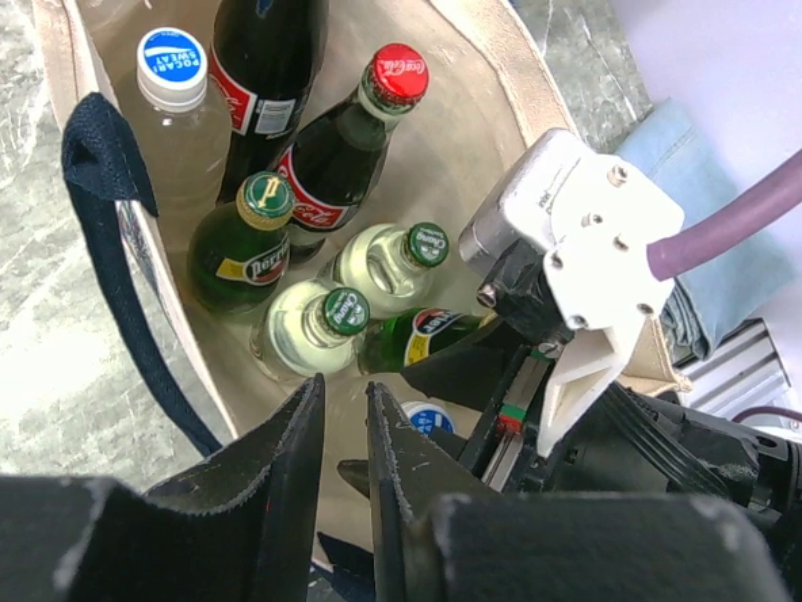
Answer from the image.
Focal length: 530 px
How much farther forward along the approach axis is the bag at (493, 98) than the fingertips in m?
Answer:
0.190
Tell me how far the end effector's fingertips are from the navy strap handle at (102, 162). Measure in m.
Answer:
0.111
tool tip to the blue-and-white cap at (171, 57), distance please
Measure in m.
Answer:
0.181
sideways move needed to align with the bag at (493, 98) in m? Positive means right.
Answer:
0.070
